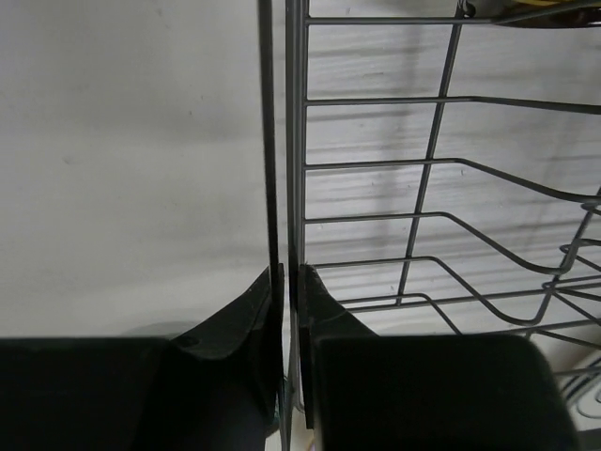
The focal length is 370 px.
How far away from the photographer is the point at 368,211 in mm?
220

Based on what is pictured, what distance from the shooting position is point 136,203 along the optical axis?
0.19 m

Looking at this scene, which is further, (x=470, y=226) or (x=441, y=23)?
(x=470, y=226)

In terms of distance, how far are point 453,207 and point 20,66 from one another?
230 millimetres

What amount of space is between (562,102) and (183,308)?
0.837 ft

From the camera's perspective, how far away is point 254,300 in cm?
10.2

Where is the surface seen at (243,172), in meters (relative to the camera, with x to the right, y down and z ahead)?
(-0.031, -0.031, 0.192)

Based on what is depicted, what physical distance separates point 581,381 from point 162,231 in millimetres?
411

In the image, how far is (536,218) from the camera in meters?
0.25

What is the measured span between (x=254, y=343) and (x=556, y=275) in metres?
0.30

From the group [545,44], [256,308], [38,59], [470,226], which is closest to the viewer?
[256,308]

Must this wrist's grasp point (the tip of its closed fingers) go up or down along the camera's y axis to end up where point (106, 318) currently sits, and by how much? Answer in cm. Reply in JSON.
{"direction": "down", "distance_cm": 4.1}

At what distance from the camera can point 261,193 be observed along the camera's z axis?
0.660 feet

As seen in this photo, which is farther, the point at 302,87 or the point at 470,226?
the point at 470,226

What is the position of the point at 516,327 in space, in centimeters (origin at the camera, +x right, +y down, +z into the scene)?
(18.8, 8.5, 32.0)

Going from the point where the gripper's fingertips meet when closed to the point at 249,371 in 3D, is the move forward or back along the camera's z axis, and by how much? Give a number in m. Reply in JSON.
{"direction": "back", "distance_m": 0.088}

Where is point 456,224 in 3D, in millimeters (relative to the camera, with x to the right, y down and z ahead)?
(99, -4, 237)

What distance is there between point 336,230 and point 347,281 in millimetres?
46

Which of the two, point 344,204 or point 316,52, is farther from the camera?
point 344,204

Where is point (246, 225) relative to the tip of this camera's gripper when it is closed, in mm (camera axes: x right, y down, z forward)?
(-27, -19, 63)

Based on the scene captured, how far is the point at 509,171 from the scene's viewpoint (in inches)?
8.61

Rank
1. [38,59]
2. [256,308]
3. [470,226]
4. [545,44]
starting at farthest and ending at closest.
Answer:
[470,226]
[545,44]
[38,59]
[256,308]

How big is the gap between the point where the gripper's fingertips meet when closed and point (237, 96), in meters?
0.08

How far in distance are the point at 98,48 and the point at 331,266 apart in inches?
6.68

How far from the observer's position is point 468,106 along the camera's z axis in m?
0.19

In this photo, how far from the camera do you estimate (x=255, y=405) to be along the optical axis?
0.226 feet

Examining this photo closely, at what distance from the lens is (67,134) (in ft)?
0.55
